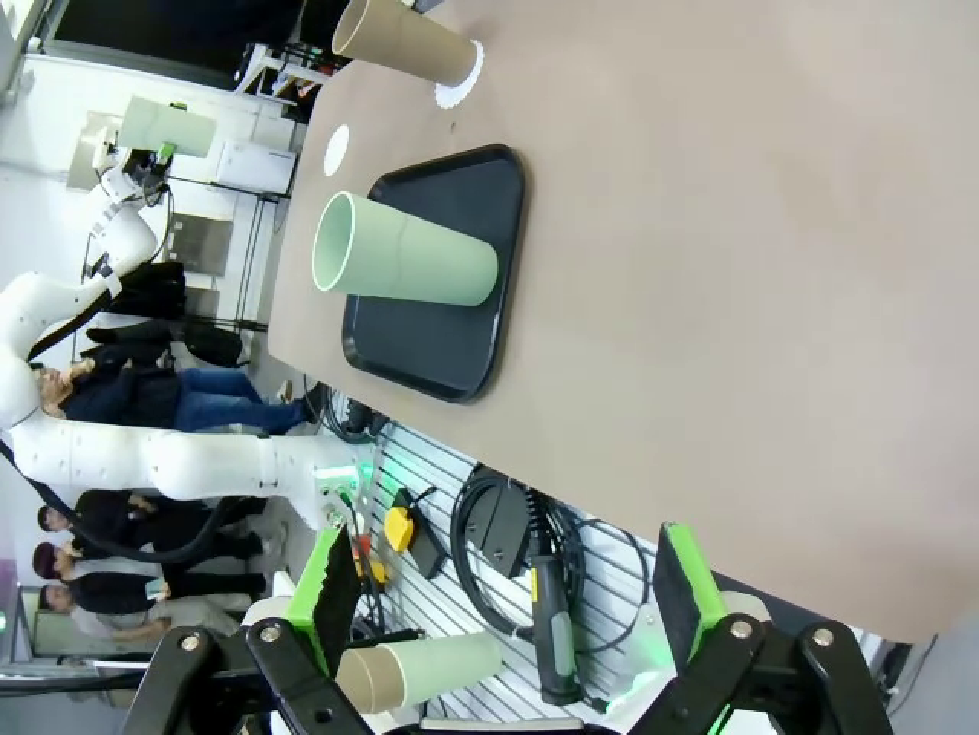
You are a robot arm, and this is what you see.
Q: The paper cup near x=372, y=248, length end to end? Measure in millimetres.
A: Approximately 175mm.
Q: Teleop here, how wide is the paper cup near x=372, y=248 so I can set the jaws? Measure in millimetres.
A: Around 71mm, I'd say.
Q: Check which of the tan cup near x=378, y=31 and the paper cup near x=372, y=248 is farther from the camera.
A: The tan cup is deeper.
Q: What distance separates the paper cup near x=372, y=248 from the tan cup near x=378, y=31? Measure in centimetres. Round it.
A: About 28cm.
